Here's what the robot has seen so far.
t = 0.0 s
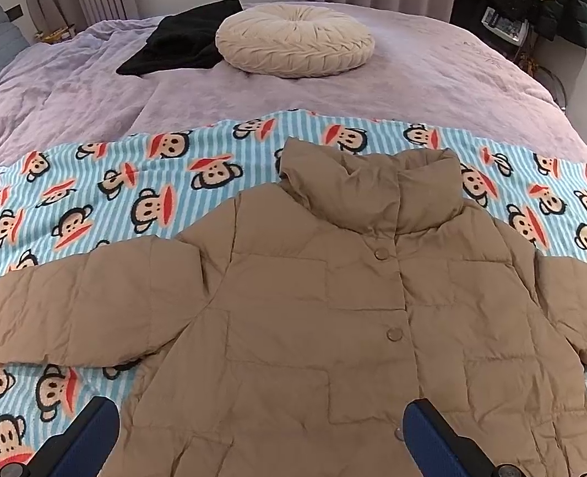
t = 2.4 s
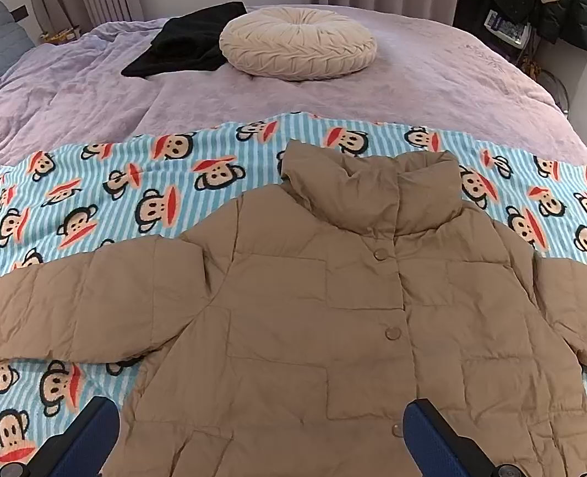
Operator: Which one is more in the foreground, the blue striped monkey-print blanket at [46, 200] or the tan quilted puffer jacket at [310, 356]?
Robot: the tan quilted puffer jacket
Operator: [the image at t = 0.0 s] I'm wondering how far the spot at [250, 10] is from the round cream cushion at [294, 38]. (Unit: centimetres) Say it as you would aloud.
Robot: twenty-four centimetres
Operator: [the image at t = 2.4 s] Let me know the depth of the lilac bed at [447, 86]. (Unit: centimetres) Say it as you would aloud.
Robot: seventy-one centimetres
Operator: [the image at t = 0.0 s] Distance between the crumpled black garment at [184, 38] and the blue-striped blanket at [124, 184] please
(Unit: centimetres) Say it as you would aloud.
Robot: fifty-three centimetres
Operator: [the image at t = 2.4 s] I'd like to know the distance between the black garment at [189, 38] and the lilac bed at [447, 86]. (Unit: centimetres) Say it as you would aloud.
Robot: sixty-five centimetres
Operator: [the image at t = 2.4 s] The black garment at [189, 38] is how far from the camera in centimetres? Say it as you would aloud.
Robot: seventy-eight centimetres
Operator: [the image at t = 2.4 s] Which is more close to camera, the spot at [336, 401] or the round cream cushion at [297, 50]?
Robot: the spot at [336, 401]
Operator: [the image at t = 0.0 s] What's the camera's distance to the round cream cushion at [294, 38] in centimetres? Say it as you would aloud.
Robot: sixty-two centimetres
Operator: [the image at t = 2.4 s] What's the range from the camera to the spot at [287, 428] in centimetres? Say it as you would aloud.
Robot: twenty-six centimetres
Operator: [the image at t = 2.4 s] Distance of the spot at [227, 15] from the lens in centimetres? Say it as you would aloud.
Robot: ninety-two centimetres
